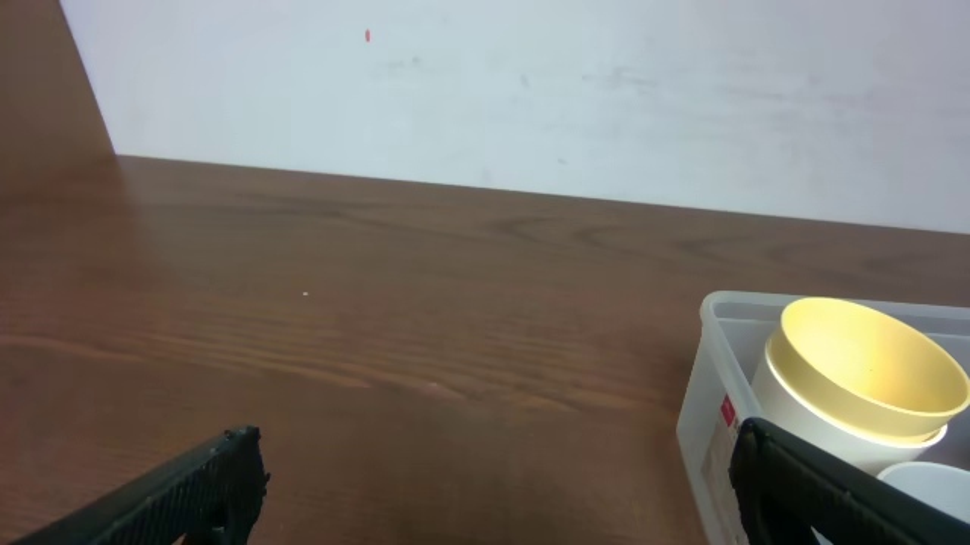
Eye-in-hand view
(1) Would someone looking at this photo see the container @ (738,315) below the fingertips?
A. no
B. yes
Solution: A.
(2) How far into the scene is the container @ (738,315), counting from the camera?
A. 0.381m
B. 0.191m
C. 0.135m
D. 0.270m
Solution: D.
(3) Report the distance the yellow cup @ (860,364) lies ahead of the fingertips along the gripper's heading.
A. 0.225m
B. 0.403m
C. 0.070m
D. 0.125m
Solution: D.
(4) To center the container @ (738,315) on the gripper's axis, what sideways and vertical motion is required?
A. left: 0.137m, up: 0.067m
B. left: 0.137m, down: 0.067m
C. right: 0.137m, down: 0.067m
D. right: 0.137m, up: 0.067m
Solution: C.
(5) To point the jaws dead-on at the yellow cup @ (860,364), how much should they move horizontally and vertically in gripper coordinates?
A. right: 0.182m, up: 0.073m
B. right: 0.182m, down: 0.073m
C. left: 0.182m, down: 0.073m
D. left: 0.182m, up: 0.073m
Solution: B.
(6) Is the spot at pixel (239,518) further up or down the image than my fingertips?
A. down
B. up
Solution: A.
